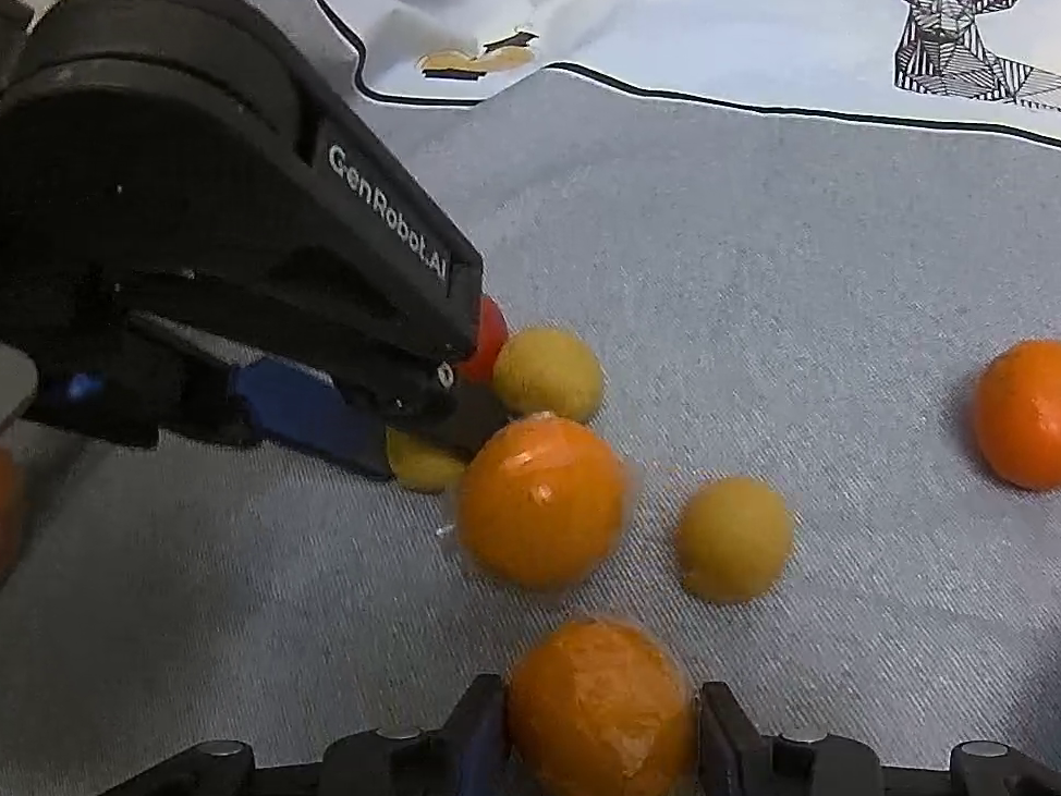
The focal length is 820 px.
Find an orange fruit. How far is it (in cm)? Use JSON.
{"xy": [601, 719], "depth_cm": 12.9}
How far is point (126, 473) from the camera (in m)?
0.240
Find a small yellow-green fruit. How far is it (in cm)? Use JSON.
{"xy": [734, 527], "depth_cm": 18.1}
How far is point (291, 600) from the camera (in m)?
0.207
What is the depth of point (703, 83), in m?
0.319
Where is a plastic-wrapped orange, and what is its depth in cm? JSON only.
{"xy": [541, 498], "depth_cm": 17.8}
